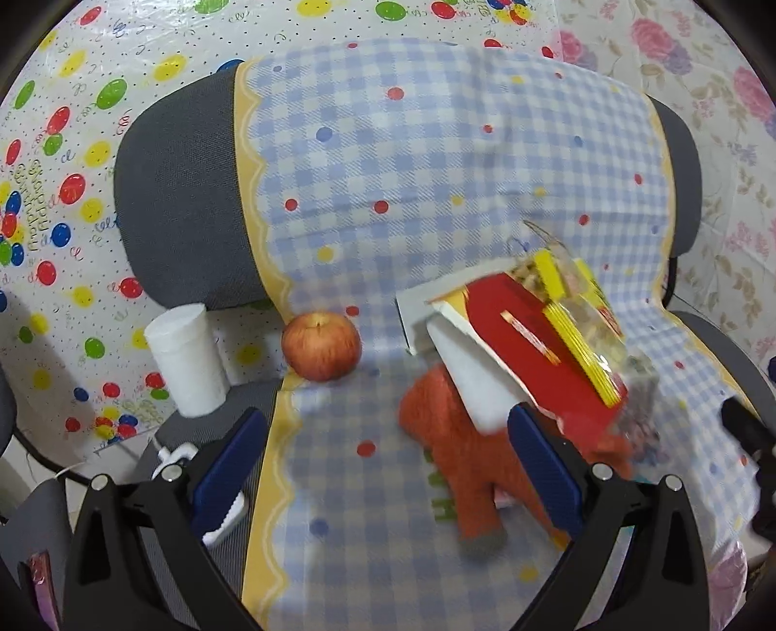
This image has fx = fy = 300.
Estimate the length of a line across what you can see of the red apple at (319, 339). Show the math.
True size ≈ 7.4 cm
Edge pixels: (314, 312), (329, 381)
Apparent size = √((329 - 314)² + (381 - 312)²) = 71 px
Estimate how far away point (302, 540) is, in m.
0.170
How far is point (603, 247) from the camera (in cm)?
31.0
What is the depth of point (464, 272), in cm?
30.3
